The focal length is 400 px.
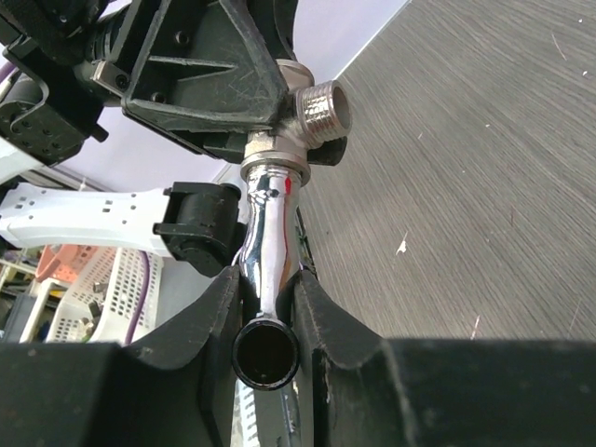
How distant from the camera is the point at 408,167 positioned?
0.41 metres

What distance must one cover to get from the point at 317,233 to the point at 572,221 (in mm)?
252

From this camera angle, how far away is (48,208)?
41.8cm

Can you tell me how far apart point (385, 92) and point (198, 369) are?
0.47 meters

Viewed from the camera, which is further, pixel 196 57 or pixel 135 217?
pixel 135 217

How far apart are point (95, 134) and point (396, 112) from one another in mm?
315

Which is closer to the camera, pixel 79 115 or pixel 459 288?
pixel 79 115

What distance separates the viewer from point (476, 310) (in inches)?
11.57

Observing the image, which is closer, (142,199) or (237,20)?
(237,20)

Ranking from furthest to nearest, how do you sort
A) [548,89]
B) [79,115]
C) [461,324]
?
[548,89] → [461,324] → [79,115]

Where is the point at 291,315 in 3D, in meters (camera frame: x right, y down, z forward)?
(-0.002, 0.029, 0.126)

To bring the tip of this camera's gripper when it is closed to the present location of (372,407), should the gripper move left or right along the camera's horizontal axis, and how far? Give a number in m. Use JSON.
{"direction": "right", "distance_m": 0.021}

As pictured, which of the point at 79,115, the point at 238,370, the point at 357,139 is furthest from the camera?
the point at 357,139

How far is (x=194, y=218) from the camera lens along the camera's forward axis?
1.320 ft

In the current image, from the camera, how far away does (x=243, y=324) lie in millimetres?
122

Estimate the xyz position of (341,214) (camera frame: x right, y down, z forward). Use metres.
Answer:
(0.048, -0.010, 0.453)

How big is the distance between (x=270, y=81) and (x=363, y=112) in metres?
0.39

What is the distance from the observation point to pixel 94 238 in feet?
1.40

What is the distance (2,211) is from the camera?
0.41 metres

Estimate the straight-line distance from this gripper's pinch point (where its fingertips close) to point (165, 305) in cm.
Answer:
59.8

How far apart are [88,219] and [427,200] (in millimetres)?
341

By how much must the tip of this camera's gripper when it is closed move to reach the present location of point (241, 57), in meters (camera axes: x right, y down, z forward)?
(-0.009, -0.083, 0.003)

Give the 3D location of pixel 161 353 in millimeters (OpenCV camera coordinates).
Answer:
(-25, 24, 72)

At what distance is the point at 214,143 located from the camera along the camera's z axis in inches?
7.50

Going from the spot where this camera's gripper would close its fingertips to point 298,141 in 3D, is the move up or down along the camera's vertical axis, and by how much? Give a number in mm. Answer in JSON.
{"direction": "up", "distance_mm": 49}

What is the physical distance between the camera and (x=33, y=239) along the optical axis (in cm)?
43.0

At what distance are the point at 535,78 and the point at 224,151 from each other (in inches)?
11.41
